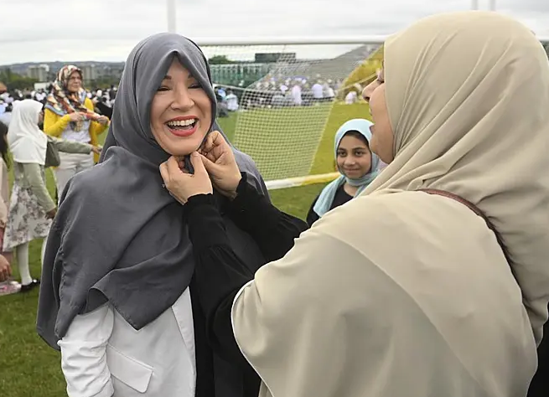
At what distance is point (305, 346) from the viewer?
3.88 feet

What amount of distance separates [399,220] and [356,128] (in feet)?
8.48

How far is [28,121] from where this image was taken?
219 inches

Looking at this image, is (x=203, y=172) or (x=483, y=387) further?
(x=203, y=172)

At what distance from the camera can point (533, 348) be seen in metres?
1.30

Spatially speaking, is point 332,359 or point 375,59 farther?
point 375,59

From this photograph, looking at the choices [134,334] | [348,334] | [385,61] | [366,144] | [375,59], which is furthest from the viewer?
[375,59]

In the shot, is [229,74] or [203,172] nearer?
[203,172]

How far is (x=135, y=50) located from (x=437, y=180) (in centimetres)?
99

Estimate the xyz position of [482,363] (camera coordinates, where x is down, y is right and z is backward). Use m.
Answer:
(0.33, 0.41, -1.16)

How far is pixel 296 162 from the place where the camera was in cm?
682

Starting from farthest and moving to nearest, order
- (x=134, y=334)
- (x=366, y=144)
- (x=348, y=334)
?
1. (x=366, y=144)
2. (x=134, y=334)
3. (x=348, y=334)

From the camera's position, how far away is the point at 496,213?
4.01ft

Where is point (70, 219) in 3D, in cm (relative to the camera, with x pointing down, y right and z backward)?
(6, -58, -165)

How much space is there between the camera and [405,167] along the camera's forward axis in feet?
4.25

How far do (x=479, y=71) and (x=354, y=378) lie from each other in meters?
0.69

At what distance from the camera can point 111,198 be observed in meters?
1.63

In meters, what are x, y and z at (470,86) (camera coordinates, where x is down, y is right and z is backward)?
(-0.24, 0.41, -1.24)

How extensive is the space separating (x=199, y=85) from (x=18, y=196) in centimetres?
438

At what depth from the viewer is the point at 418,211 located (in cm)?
116

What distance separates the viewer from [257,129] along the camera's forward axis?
6.30 m

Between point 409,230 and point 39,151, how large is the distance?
501cm

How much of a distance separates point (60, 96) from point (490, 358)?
5769 mm
